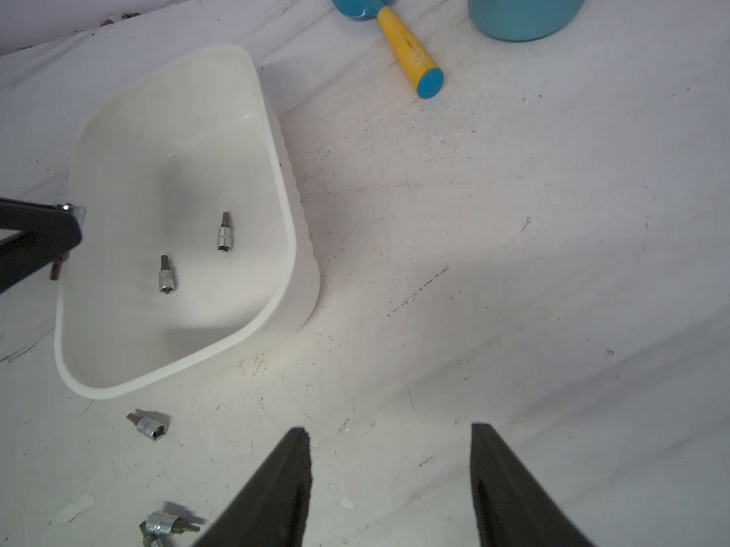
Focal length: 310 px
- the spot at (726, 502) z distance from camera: 14 cm
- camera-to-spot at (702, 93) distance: 20 cm
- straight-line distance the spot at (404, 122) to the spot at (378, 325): 17 cm
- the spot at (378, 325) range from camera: 22 cm
